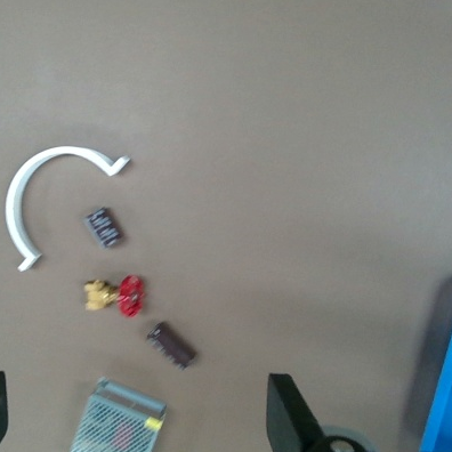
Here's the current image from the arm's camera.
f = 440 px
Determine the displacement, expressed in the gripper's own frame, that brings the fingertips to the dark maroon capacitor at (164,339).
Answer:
right 0.4 in; down 4.4 in; forward 15.5 in
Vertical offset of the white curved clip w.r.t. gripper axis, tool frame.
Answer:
up 4.1 in
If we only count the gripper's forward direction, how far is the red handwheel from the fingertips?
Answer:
roughly 14.9 in
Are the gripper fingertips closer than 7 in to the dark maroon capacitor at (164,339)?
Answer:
no
